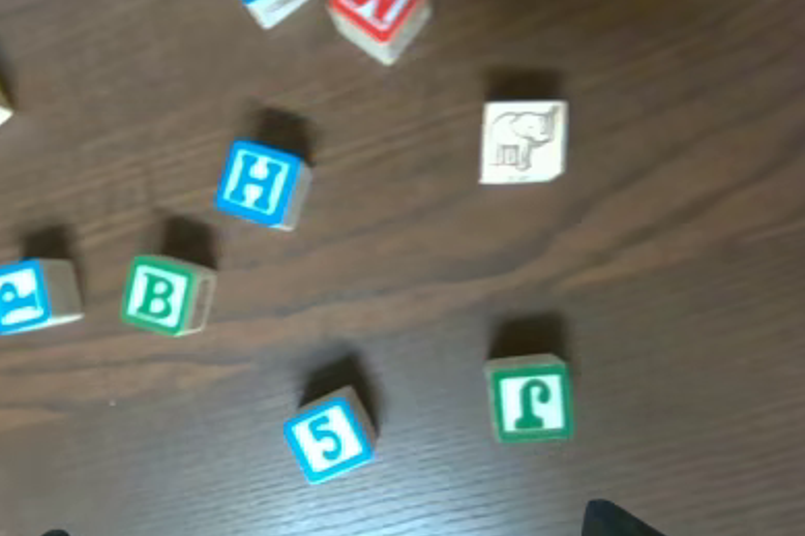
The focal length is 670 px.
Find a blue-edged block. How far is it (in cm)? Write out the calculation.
Pixel: (263, 189)
Opposite edges: (253, 220), (276, 149)
Apparent size = √((276 − 253)² + (220 − 149)²) = 75 px
Physical size ≈ 3.1 cm
Distance from the camera = focal length × physical size ÷ apparent size = 670 × 3.1 ÷ 75 = 27.7 cm
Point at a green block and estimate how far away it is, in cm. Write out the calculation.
Pixel: (526, 379)
Opposite edges: (526, 356), (534, 438)
Apparent size = √((534 − 526)² + (438 − 356)²) = 82 px
Physical size ≈ 3.3 cm
Distance from the camera = focal length × physical size ÷ apparent size = 670 × 3.3 ÷ 82 = 27.0 cm
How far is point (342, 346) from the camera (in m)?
0.314
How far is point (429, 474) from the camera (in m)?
0.311
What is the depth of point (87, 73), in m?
0.326
